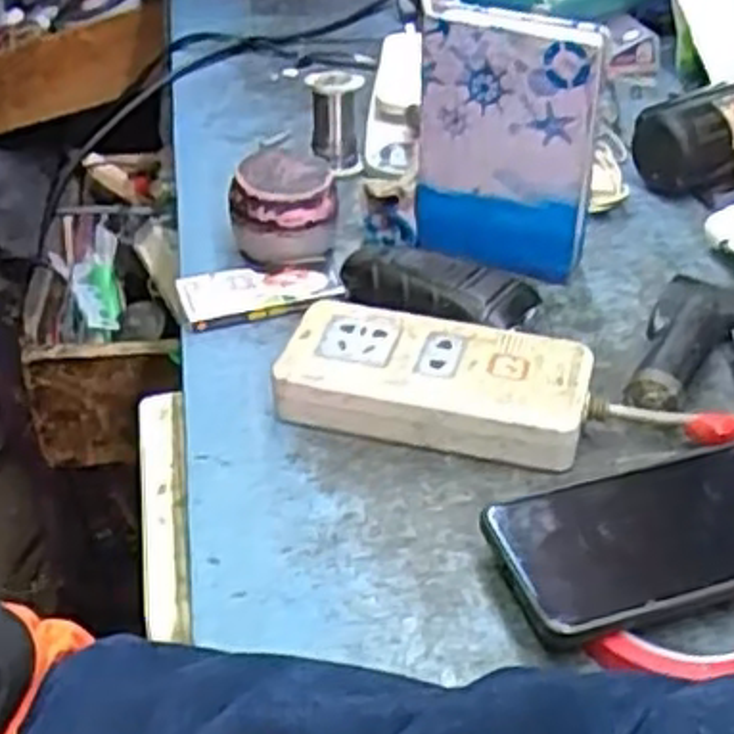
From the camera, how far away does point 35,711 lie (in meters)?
0.317

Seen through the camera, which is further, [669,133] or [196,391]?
[669,133]

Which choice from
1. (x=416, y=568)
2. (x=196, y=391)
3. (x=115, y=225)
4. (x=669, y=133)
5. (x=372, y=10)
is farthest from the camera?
(x=372, y=10)

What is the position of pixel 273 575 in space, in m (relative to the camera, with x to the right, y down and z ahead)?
(-0.039, 0.088, 0.459)

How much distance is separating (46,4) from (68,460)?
865 mm

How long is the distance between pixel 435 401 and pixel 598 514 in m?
0.098

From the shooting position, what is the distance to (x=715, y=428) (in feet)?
1.667

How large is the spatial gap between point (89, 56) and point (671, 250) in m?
0.879

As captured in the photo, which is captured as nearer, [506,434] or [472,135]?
[506,434]

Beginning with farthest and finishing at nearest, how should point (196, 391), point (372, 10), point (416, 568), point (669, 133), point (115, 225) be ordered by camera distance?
point (372, 10) → point (115, 225) → point (669, 133) → point (196, 391) → point (416, 568)

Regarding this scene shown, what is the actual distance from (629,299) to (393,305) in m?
0.152

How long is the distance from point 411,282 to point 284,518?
16.5 centimetres

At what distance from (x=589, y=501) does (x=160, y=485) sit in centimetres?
21.4

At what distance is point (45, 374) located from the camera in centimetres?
73.7

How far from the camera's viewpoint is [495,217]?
0.636 metres

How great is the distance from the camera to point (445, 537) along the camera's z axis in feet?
1.555

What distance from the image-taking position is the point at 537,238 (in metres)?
0.634

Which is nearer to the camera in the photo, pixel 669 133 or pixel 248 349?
pixel 248 349

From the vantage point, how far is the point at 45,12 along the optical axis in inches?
55.52

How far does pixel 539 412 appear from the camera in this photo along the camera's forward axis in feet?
1.634

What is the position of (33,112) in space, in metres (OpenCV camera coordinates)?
(-0.422, -0.324, 1.418)

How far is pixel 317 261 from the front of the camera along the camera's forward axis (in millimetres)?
652

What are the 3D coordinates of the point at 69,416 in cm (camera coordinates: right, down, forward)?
(-20.2, 3.4, 75.8)
